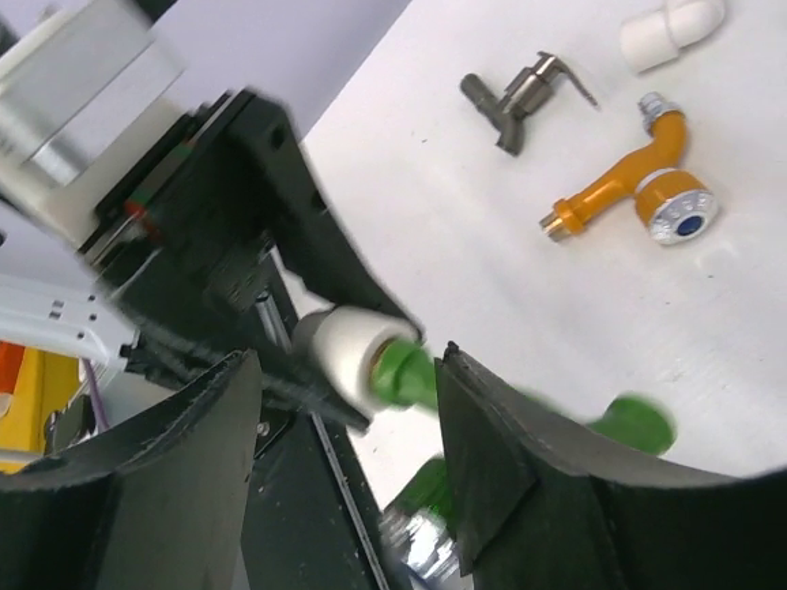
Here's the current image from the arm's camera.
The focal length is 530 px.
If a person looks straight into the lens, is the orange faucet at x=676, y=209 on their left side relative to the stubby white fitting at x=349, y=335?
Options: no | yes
yes
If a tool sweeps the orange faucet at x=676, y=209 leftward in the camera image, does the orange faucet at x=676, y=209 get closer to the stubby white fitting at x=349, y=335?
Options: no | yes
yes
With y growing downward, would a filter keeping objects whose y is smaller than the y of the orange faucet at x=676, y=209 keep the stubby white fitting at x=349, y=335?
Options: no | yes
no
